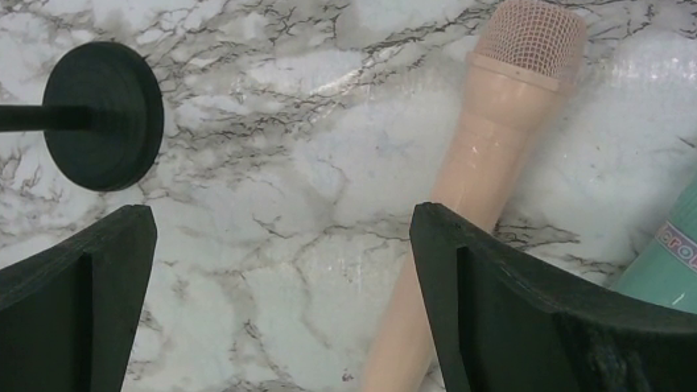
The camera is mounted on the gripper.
Scanning this image left to right, as in English, would you reach the green microphone seen at x=676, y=275 after or before the centre?
A) after
B) before
=> A) after
Cropping away the half of the image without the green microphone seen at x=676, y=275, which half would be kept, left or right?
A) left
B) right
=> B) right
